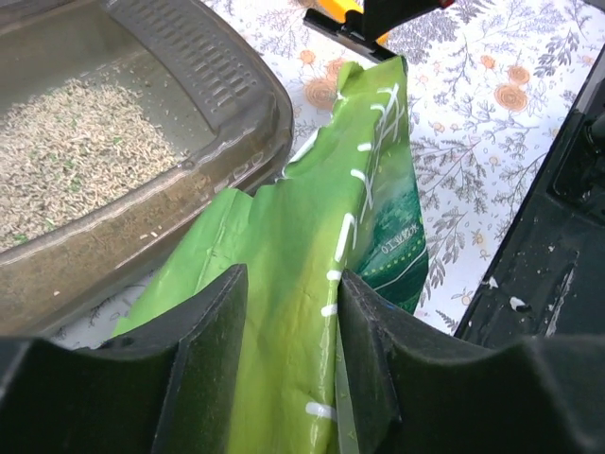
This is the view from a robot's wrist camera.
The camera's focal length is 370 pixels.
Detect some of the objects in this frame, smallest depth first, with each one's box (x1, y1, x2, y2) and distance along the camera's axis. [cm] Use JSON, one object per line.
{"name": "brown plastic litter box", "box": [0, 0, 292, 335], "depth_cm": 28.1}
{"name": "litter pellet", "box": [0, 79, 178, 252], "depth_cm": 32.3}

